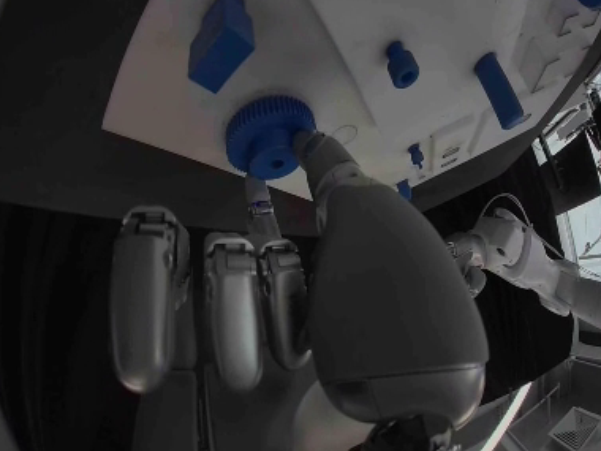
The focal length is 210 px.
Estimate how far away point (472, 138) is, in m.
0.223
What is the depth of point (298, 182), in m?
0.220
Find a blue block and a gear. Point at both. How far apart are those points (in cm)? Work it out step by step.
Blue block: pixel (222, 41), depth ≈ 5.1 cm
Gear: pixel (269, 135), depth ≈ 11.3 cm
Offset in the image plane ≈ 0.7 cm
Depth offset = 11.3 - 5.1 = 6.2 cm
Total distance = √(offset in the image plane² + depth offset²) = √(0.7² + 6.2²) = 6.2 cm
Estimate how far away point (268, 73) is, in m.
0.096
